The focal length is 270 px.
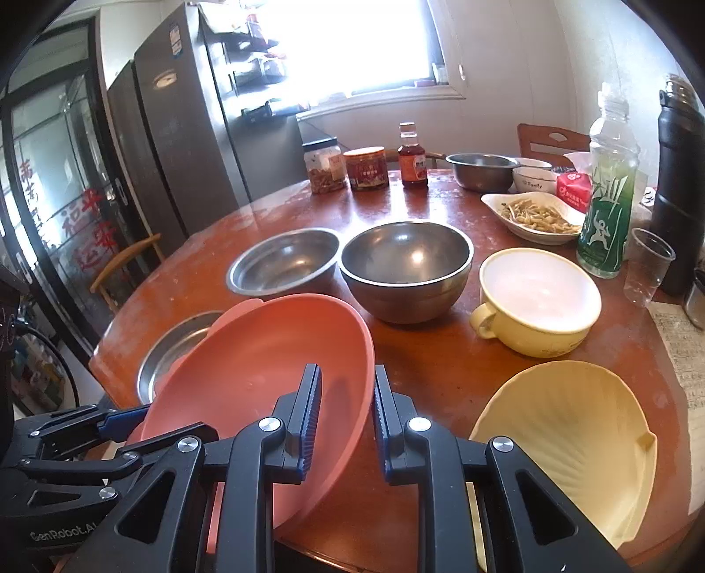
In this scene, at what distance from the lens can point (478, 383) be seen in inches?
6.99

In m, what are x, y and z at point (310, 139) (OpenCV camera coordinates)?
(-0.215, -0.929, 1.349)

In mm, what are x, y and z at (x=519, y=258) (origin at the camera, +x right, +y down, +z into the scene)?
(161, -41, 216)

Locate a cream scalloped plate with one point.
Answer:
(568,445)

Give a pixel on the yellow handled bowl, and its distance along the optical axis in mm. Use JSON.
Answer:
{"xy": [537, 300], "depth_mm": 203}

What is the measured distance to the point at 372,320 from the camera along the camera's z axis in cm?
25.6

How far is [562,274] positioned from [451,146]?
127.2cm

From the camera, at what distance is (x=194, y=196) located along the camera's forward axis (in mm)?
1057

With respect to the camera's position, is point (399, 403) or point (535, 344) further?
point (535, 344)

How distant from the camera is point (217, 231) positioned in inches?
23.83

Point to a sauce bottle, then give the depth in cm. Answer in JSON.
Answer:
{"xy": [413, 157], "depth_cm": 50.8}

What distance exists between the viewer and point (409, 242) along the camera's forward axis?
10.40 inches

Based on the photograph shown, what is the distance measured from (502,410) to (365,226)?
35.5 centimetres

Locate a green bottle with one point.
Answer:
(610, 189)

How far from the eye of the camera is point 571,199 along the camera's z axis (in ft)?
1.000

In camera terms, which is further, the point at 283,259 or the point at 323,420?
the point at 283,259

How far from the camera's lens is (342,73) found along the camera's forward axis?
1115 mm

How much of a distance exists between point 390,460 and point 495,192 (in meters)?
0.564

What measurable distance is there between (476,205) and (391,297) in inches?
13.92

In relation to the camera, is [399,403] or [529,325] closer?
[399,403]

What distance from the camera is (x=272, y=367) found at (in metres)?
0.162

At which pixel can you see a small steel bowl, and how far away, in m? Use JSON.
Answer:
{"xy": [480, 169], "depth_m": 0.439}
